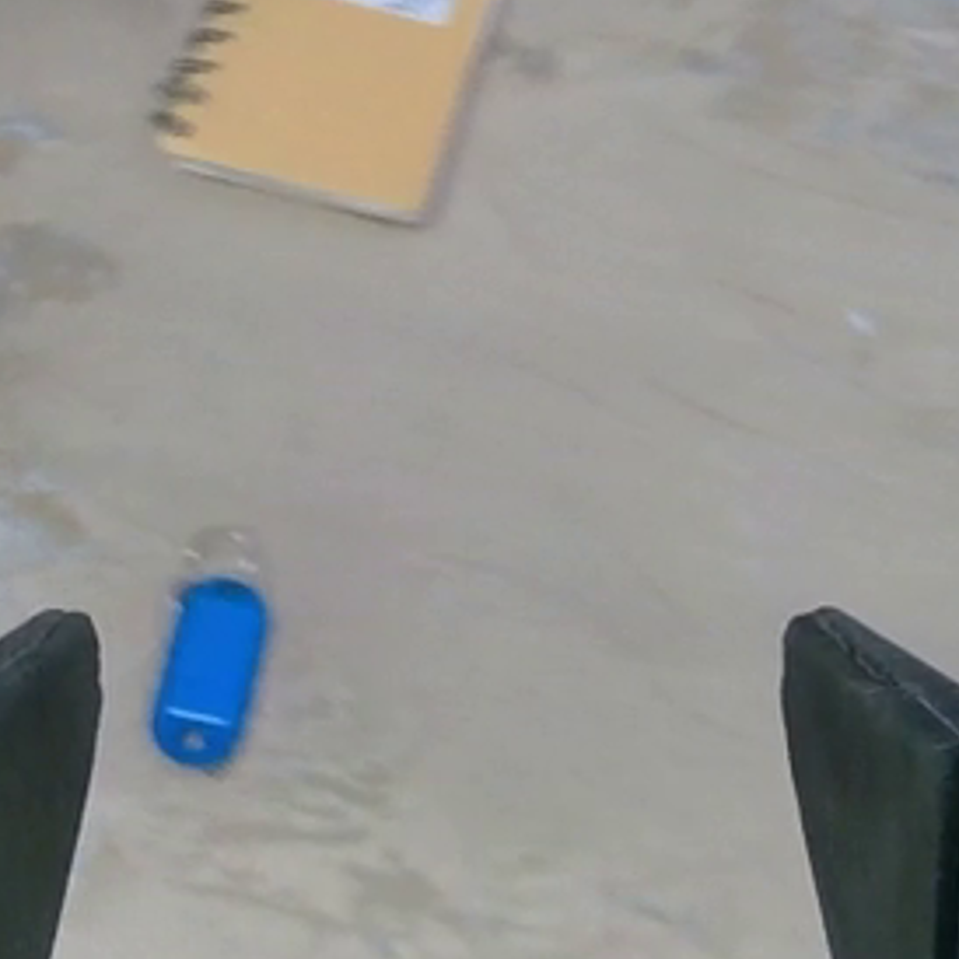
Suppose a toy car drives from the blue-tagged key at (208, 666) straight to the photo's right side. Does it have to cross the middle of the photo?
Yes

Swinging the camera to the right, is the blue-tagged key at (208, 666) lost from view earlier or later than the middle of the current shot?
Earlier

